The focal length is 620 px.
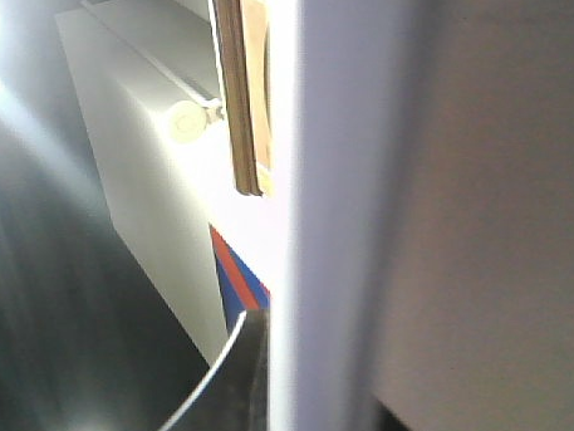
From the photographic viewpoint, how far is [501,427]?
0.239 m

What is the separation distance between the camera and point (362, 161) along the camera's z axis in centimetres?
8.0

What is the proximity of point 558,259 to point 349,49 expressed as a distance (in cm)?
17.5

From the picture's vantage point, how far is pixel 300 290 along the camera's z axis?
0.065 meters

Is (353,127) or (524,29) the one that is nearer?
(353,127)

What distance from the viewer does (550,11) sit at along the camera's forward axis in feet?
0.566

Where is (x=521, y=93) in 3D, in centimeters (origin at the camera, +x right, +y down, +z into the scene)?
(6.8, -3.5, 18.1)

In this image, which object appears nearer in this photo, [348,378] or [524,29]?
[348,378]

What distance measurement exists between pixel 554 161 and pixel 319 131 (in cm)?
16.3

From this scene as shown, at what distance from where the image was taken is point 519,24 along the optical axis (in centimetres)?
17.2

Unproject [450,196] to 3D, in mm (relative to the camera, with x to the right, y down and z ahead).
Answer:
(62, -7, 235)

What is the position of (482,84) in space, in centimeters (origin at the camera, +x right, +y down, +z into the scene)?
(6.0, -4.0, 19.2)

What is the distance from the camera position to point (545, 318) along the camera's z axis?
0.209m

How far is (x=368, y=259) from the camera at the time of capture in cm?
15.3

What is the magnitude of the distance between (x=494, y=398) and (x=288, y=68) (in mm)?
200

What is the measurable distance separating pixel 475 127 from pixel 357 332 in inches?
3.83

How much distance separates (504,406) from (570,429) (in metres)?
0.029

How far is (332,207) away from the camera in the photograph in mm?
71

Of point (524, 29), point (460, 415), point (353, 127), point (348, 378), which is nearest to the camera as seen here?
point (353, 127)

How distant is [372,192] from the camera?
0.396ft

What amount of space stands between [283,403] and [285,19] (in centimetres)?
6.2

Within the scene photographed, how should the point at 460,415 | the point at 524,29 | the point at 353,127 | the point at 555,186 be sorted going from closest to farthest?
the point at 353,127 < the point at 524,29 < the point at 555,186 < the point at 460,415
